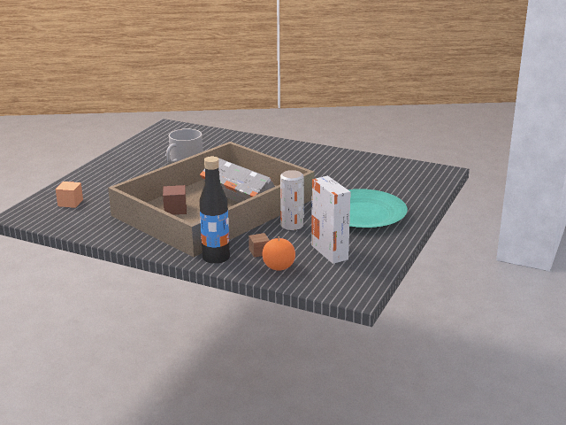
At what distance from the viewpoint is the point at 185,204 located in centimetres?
198.1

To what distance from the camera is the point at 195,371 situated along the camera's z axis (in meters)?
2.43

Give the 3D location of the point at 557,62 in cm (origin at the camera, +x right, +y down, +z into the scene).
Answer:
(87.0, -47.5, 261.8)

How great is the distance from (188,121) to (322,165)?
217.2cm

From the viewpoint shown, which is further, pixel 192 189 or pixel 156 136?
pixel 156 136

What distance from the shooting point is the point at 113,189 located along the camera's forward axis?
1949 mm

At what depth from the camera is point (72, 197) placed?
2.02 m

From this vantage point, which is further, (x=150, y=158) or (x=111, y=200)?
(x=150, y=158)

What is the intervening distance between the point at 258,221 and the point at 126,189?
1.093ft

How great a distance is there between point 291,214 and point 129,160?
62.2 cm

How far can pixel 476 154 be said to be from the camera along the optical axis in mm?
3897

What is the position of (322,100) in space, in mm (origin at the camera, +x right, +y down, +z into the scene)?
(214, -608, 4496)

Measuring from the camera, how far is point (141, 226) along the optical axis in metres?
1.91

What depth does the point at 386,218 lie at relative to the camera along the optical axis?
1.96 meters

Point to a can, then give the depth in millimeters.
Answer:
[292, 200], 1877 millimeters

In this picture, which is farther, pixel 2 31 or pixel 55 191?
pixel 2 31

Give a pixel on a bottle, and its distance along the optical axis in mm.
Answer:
(214,215), 1733 mm

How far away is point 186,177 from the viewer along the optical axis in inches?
83.74

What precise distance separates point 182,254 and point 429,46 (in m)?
2.93
